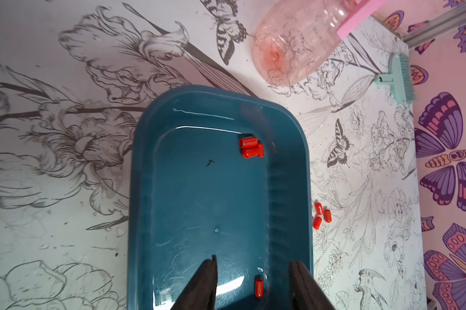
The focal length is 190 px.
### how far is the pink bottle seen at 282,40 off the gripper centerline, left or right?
Right: 3.5 centimetres

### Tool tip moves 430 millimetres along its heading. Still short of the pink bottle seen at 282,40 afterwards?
No

